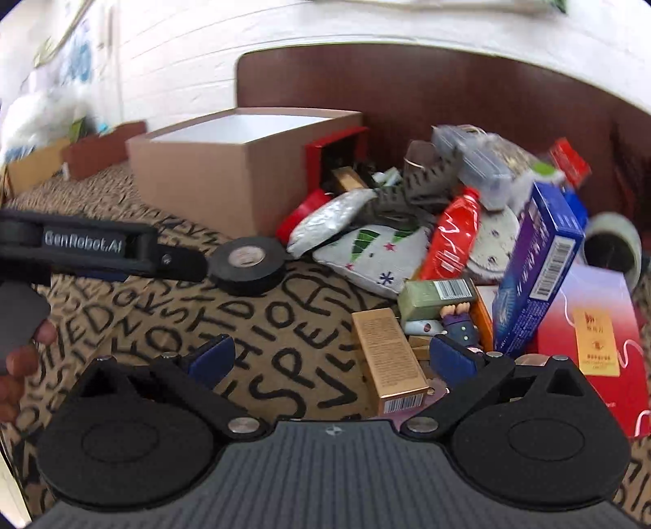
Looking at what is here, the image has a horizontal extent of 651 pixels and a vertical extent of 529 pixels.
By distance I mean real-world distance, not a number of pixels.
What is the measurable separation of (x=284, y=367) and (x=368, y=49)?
1.550ft

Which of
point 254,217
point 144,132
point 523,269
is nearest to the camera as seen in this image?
point 523,269

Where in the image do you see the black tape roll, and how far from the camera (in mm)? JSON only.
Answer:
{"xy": [248, 263], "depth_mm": 291}

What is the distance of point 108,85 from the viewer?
790 millimetres

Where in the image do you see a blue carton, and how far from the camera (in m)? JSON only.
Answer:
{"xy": [537, 269], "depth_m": 0.136}

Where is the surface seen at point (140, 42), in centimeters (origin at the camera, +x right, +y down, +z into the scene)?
(-62.1, -70.9, 63.1)

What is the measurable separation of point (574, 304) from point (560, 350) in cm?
4.3

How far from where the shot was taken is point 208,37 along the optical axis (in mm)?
536

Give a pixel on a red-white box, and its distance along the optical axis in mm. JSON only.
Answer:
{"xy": [590, 333], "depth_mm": 147}

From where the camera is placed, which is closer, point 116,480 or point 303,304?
point 116,480

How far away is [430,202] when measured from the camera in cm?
26.9

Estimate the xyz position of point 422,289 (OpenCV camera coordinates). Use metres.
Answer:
(0.067, 0.020, 0.223)

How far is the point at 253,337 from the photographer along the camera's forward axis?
235mm

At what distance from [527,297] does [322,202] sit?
0.743 ft

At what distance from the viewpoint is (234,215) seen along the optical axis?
334 mm

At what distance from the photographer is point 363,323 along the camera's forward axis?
22.1 centimetres

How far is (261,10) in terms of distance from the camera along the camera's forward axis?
45.4 centimetres

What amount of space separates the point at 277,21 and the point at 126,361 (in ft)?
2.04

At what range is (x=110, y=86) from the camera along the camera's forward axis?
31.04 inches

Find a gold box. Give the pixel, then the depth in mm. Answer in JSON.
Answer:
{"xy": [389, 358], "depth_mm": 188}

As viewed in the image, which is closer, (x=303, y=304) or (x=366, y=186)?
(x=303, y=304)
